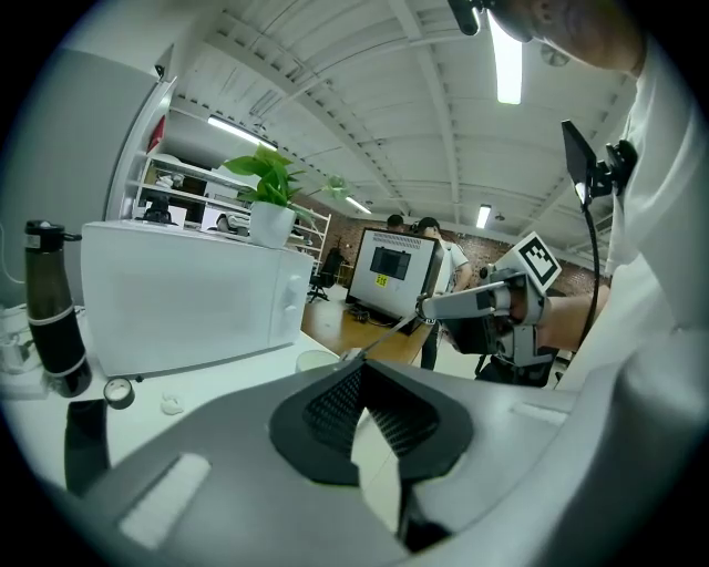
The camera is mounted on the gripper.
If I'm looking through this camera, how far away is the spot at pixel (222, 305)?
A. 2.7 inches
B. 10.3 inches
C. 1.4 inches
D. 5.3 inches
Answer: B.
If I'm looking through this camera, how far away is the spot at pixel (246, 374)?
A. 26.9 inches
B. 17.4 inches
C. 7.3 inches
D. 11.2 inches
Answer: D.
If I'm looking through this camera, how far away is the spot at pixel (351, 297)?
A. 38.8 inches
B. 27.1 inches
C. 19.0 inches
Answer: A.
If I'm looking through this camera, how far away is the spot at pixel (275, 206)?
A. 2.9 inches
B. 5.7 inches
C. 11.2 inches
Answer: C.
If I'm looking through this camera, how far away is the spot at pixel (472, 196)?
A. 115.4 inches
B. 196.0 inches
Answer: A.
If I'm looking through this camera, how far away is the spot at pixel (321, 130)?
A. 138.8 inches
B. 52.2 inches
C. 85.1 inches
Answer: C.
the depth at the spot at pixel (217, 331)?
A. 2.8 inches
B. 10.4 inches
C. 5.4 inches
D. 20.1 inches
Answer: B.
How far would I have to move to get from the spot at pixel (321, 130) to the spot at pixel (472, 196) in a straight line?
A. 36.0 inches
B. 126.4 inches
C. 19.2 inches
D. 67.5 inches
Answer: B.
